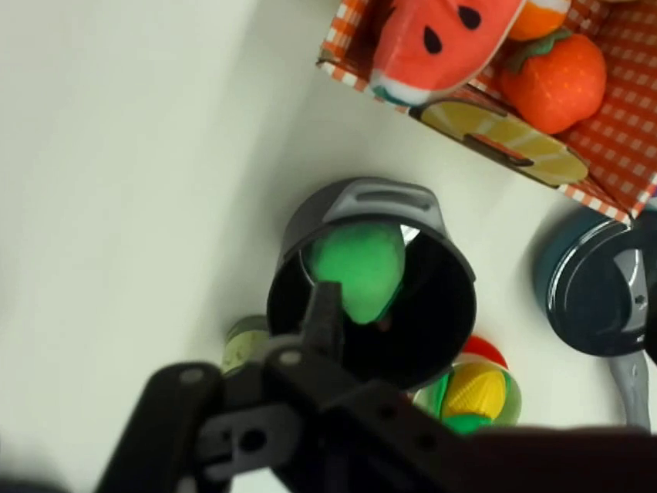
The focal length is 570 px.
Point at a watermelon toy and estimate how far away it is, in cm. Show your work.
Pixel: (447, 24)
Opposite edges: (393, 0), (505, 39)
Size in the image = sqrt((505 - 393)^2 + (39 - 0)^2) = 119 px
Physical size ≈ 4.7 cm
Distance from the camera = focal length * physical size / size in the image = 570 * 4.7 / 119 = 22.5 cm
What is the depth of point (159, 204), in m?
0.355
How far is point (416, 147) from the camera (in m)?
0.361
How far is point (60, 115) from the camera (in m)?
0.329
